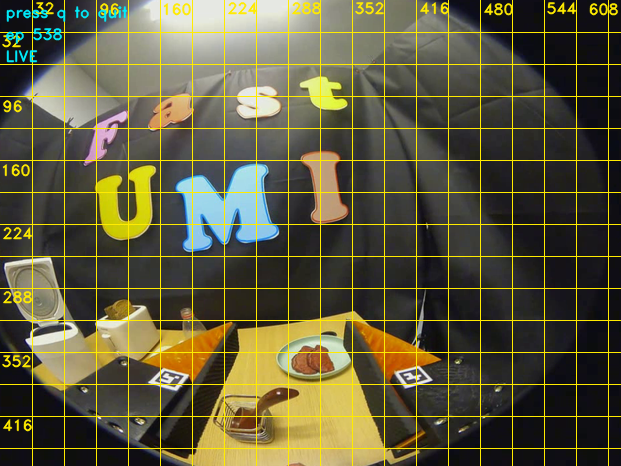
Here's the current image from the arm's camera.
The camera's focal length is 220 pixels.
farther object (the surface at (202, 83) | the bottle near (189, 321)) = the surface at (202, 83)
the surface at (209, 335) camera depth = 114 millimeters
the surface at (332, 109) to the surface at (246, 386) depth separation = 415 millimeters
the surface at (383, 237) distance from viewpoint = 764 millimeters
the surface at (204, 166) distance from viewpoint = 678 millimeters
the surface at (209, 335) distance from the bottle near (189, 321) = 388 millimeters
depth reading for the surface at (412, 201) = 719 millimeters
